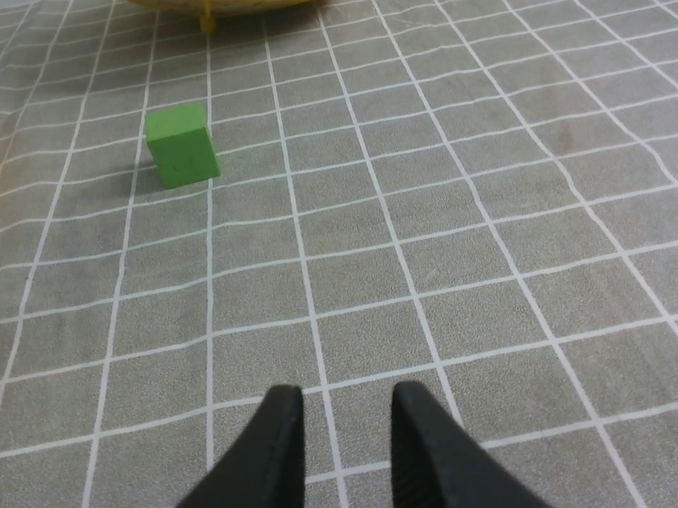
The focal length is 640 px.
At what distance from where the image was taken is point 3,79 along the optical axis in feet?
1.824

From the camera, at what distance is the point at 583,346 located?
271mm

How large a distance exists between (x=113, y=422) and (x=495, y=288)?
0.592ft

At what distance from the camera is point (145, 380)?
28.5 cm

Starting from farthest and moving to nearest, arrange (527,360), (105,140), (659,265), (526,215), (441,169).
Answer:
(105,140) > (441,169) > (526,215) > (659,265) > (527,360)

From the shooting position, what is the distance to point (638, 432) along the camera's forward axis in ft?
0.784

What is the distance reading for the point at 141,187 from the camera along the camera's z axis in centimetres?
40.0

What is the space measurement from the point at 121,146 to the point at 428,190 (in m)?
0.217

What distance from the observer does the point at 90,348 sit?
0.304m

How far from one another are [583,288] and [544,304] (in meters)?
0.020

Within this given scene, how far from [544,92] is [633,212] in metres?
0.129

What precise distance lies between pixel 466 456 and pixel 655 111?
369mm

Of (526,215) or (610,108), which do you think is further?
(610,108)

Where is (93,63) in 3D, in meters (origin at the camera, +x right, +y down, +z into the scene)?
(-0.211, -0.164, 0.550)

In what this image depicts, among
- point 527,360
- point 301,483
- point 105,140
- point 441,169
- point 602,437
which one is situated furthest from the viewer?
point 105,140

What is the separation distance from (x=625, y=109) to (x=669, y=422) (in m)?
0.225

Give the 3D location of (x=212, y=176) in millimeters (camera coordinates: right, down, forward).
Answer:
(-79, -48, 397)

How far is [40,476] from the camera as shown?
10.03 inches

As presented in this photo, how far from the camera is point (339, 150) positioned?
0.403 metres

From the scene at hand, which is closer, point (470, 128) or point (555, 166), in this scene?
point (555, 166)

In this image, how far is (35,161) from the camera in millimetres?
439

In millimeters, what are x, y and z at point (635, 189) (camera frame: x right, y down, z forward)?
(154, -34, 341)

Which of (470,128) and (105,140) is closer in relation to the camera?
(470,128)
